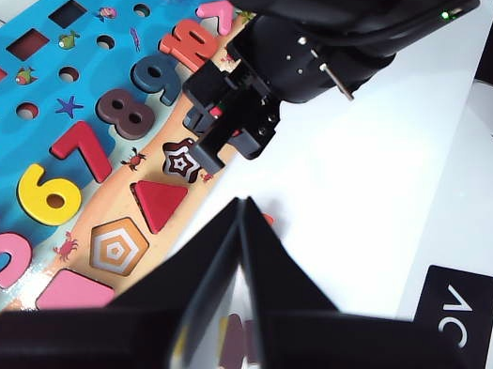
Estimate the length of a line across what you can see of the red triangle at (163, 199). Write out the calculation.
Physical size ≈ 4.0 cm
Opposite edges: (141, 210), (187, 188)
Size in the image = √((187 - 141)² + (210 - 188)²) = 51 px
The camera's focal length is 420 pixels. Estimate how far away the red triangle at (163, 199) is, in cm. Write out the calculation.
Distance from the camera = focal length · physical size / size in the image = 420 · 4.0 / 51 = 32.9 cm
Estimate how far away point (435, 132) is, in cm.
45.4
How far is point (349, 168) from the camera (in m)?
0.411
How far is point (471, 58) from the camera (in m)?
0.525
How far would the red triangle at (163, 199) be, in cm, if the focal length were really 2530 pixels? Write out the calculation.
Distance from the camera = focal length · physical size / size in the image = 2530 · 4.0 / 51 = 198.4 cm
